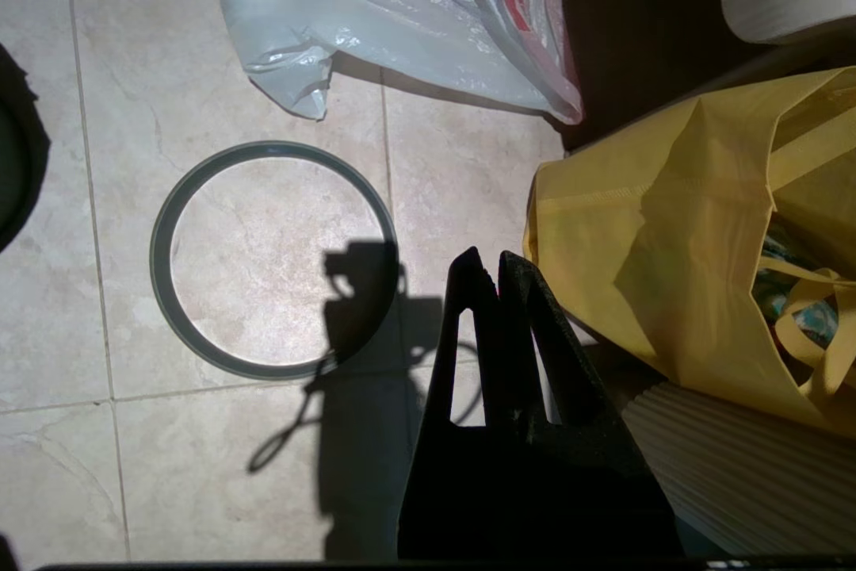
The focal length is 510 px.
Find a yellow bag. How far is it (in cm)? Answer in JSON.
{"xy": [790, 149], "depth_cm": 33.5}
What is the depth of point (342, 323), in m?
0.58
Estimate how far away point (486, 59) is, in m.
0.56
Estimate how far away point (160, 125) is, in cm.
52.8
